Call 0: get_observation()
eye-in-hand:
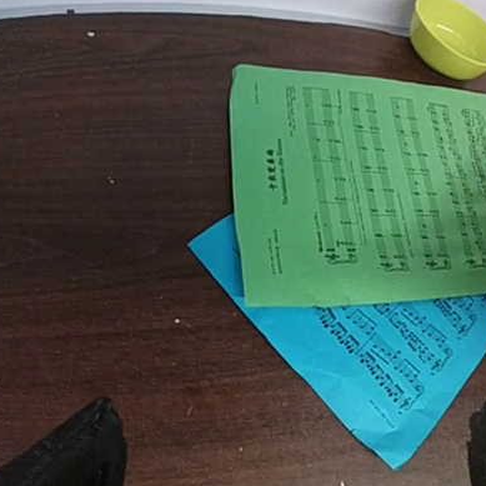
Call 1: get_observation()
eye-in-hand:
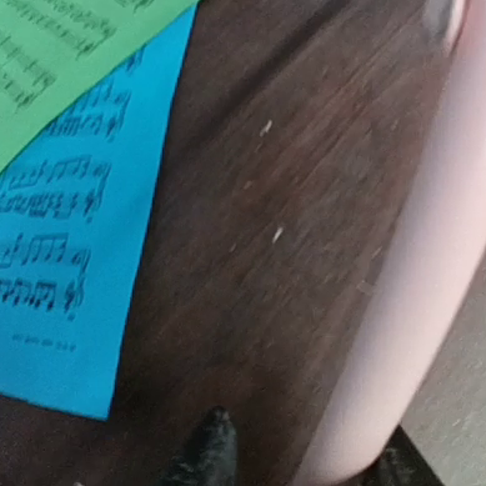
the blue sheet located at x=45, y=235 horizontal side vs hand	Left.
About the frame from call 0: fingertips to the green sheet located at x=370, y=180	267 mm.
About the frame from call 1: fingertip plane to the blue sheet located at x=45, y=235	68 mm.
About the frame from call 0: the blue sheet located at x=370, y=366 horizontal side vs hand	Right.
